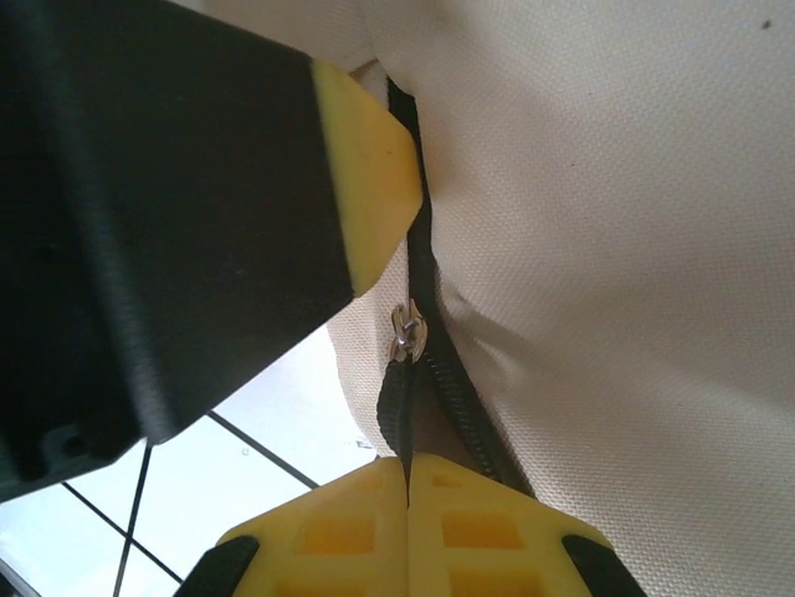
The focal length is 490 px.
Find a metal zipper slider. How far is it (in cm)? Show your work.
Position in the image: (410, 323)
Edge pixels: (408, 354), (410, 300)
Span in the image = √((410 - 408)² + (354 - 300)²) = 54 px
Real span ≈ 1.5 cm
Distance = focal length × real span / span in the image = 490 × 1.5 / 54 = 13.6 cm
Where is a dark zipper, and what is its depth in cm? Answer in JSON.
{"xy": [454, 388], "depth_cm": 13.9}
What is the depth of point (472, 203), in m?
0.13
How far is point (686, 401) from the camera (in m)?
0.13
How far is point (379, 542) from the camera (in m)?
0.06
